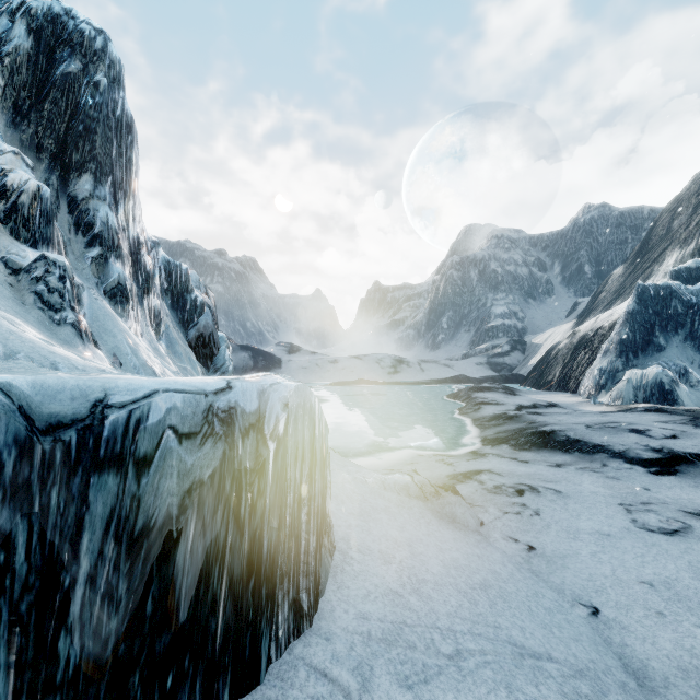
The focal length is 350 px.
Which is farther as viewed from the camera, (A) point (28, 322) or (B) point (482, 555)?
(B) point (482, 555)

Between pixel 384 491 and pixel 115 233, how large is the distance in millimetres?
6460

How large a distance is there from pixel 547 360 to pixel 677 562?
2854cm

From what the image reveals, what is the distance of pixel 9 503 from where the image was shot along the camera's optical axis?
0.96 metres

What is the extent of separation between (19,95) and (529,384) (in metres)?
33.7

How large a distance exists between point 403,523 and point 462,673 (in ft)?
8.51

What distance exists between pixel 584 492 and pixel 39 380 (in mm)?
8876

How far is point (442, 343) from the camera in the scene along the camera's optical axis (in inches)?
2506

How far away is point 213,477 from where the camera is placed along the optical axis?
1.38m

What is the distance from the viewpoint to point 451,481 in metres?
7.95

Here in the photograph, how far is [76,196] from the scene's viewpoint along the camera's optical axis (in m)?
5.82

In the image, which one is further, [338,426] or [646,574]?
[338,426]

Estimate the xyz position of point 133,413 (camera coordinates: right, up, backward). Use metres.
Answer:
(-0.78, -0.23, -1.26)

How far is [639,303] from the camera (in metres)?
22.8

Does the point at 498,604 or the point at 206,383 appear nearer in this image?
the point at 206,383

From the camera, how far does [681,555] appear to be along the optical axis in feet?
16.2

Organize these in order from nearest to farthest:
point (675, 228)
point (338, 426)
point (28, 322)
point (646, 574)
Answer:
point (28, 322)
point (646, 574)
point (338, 426)
point (675, 228)

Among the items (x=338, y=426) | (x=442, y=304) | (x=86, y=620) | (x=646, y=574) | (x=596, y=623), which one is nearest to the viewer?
(x=86, y=620)

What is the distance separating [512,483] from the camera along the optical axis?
744cm

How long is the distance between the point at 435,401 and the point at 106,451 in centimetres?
2384

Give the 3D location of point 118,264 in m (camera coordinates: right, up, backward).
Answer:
(-4.03, 1.50, -6.10)

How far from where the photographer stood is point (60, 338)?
135 inches

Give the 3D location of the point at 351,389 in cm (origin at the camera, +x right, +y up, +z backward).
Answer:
(14, -350, -3066)
